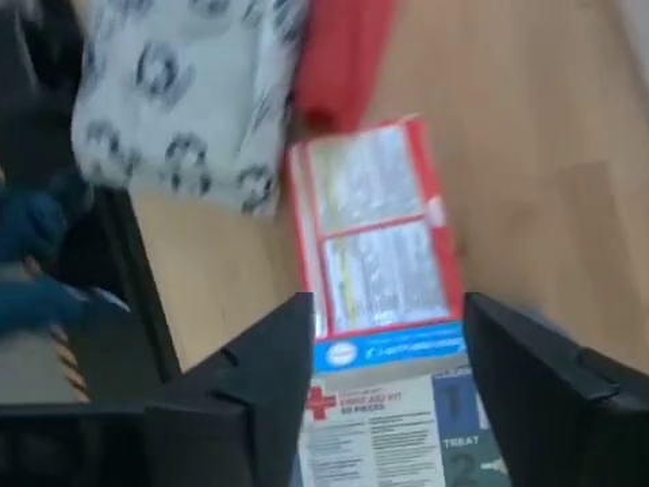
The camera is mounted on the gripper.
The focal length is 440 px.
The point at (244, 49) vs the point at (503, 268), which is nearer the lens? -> It's the point at (244, 49).
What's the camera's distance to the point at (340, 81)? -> That's 21.8cm.
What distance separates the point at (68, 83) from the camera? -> Around 23.6cm.
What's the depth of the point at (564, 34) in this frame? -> It's about 23.5cm away.
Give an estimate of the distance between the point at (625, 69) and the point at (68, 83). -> About 30.0cm apart.
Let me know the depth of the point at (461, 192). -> It's roughly 24.9cm from the lens.
